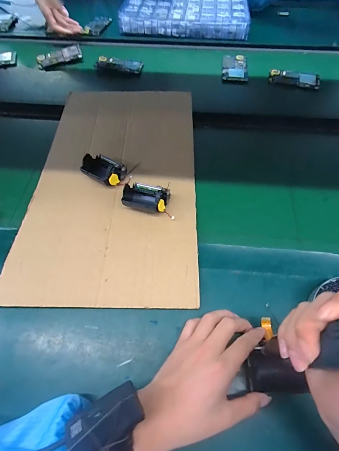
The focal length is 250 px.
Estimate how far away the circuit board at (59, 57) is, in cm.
69.3
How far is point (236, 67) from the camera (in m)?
0.681
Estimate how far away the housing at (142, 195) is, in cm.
43.2
